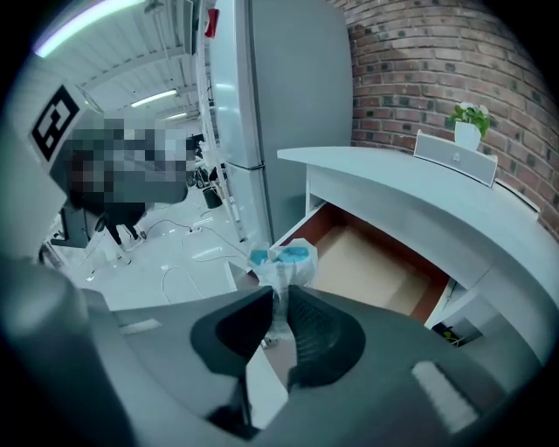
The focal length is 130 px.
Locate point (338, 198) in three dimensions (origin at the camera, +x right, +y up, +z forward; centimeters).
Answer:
(9.5, 4.0, 21.2)

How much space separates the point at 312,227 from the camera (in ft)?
1.03

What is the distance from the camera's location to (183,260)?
0.97 meters

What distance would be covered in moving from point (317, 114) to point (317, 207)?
1.259 feet

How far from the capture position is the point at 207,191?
65.09 inches

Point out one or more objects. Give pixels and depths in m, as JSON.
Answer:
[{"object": "tall grey fridge", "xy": [279, 106], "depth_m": 0.326}]

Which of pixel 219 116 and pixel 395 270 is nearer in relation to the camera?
pixel 395 270

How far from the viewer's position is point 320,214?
30.8 centimetres

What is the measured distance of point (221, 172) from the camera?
79.2 cm

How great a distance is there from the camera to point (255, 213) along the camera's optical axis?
46.6cm

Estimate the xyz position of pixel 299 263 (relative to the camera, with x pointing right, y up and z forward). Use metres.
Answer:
(0.016, -0.038, 0.120)

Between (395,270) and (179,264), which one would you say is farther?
(179,264)

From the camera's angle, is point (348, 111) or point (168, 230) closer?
point (348, 111)

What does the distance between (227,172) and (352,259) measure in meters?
0.80

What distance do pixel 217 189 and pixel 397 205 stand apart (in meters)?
1.84

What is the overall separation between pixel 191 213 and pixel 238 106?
1787 mm

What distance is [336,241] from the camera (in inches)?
13.14

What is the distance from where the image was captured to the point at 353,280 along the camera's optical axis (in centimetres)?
25.8
